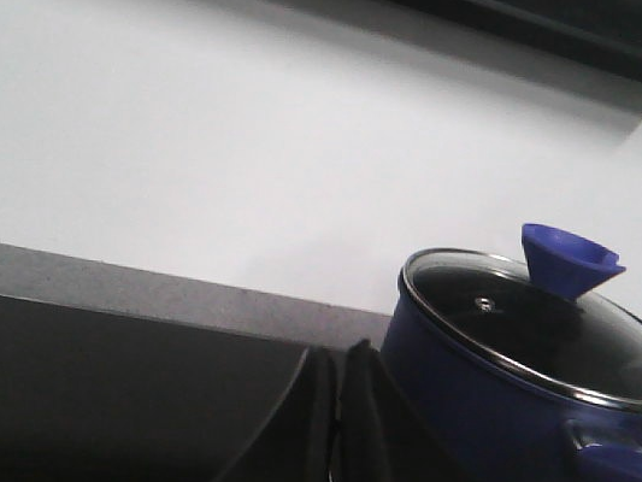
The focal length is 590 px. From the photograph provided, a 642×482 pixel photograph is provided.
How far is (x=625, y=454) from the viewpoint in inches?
9.87

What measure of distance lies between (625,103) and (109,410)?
1.754 feet

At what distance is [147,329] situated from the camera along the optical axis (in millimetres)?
499

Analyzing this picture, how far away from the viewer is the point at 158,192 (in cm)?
56.1

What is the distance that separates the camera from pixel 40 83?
0.511 metres

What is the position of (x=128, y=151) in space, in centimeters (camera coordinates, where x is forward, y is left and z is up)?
(54.3, 17.4, 8.1)

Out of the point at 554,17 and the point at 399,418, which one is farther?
the point at 554,17

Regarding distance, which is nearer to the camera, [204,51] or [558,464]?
[558,464]

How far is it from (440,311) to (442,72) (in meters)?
0.310

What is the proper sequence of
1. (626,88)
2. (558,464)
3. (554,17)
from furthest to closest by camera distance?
1. (626,88)
2. (554,17)
3. (558,464)

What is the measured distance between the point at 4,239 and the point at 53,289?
9.3cm

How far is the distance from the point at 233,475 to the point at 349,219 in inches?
20.53

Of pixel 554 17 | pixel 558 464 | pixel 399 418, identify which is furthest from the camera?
pixel 554 17

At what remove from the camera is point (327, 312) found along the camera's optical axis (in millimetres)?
609

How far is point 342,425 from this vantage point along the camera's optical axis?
0.100 meters

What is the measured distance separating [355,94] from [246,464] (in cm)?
50.0

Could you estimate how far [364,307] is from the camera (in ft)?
2.075

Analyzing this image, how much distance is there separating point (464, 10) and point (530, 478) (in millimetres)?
348

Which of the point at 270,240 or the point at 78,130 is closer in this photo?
the point at 78,130

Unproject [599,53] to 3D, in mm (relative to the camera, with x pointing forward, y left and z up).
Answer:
(491, -234, 158)

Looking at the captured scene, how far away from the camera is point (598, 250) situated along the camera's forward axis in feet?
1.130

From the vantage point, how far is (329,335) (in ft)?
1.861

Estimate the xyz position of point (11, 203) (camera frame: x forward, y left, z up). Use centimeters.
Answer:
(55.2, 28.0, 3.5)
